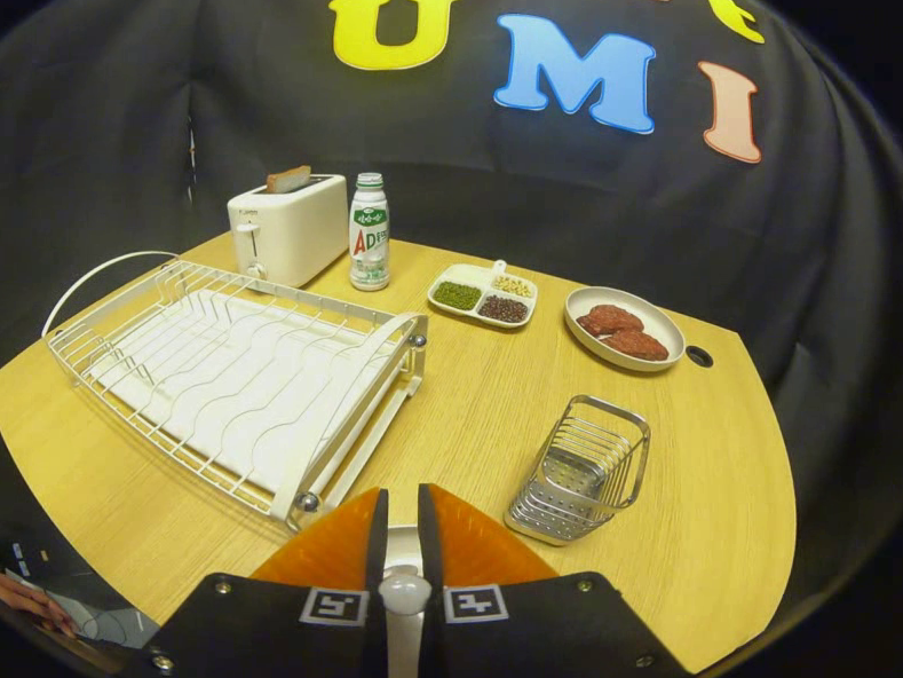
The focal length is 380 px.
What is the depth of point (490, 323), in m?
0.501
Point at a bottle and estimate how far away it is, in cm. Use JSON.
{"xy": [370, 200], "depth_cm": 46.6}
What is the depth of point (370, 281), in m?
0.545
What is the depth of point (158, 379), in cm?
35.6
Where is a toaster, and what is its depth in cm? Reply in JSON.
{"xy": [288, 227], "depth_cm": 47.2}
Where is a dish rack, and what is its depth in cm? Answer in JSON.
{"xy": [253, 372], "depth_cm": 37.5}
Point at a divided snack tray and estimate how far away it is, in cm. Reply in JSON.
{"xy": [472, 275], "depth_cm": 59.3}
